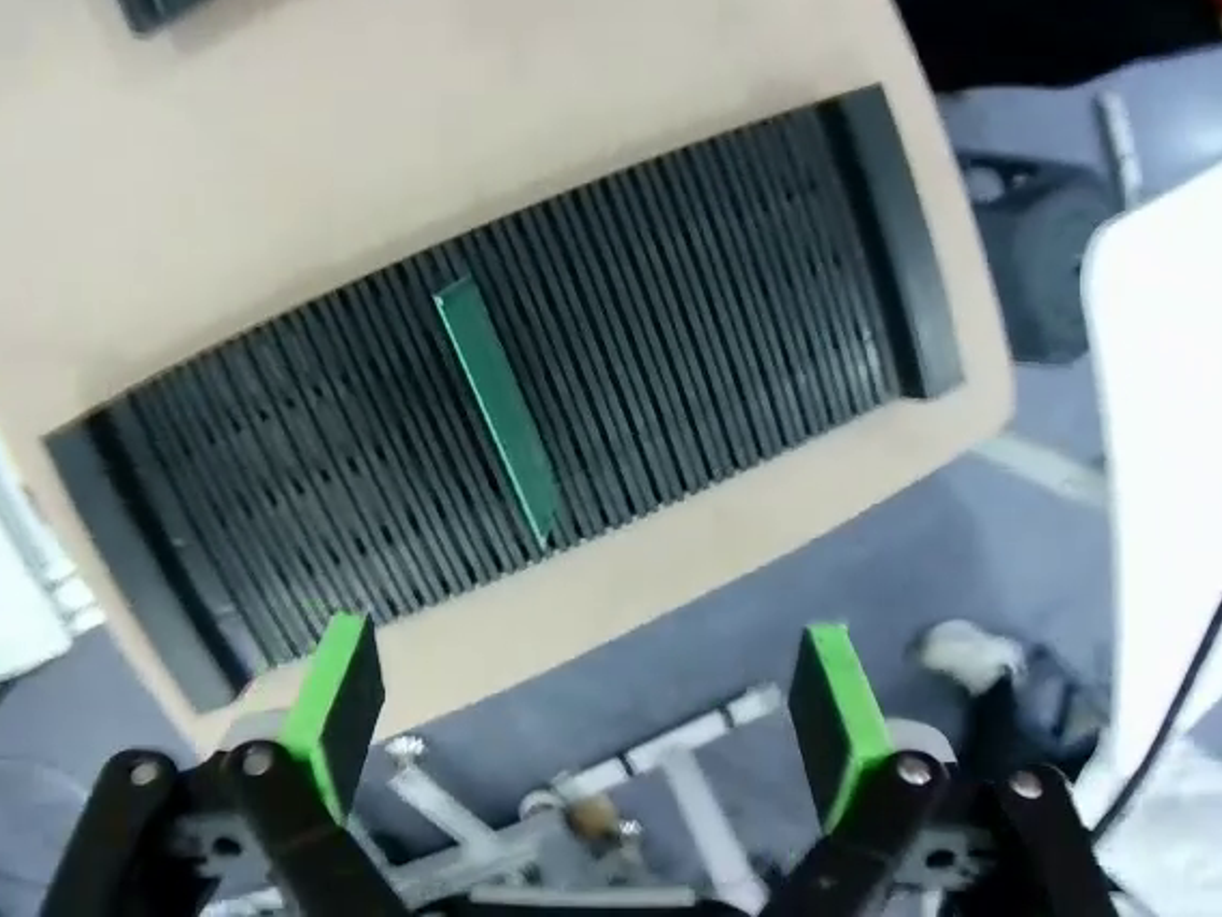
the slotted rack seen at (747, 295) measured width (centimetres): 18
